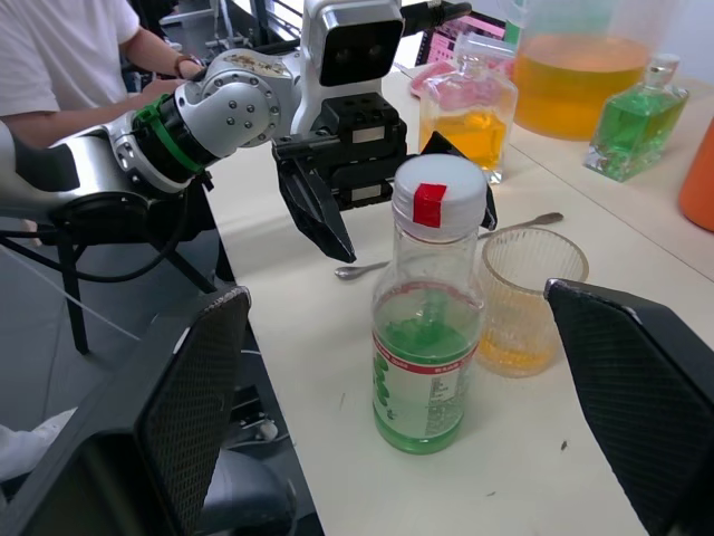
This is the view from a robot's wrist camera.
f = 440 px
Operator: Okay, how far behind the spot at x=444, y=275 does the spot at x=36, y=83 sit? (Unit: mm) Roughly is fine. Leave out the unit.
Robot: 588
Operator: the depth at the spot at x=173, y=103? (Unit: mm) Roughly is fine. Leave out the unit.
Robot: 308
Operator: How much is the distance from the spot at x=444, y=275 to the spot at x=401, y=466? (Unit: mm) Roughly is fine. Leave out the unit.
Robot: 147
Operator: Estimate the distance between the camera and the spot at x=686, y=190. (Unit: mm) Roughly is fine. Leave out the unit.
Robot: 443
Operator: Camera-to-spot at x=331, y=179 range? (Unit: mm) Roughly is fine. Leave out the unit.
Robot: 271
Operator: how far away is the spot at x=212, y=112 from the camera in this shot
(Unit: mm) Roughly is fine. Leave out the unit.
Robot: 297
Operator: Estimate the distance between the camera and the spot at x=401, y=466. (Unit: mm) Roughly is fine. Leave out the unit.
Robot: 279
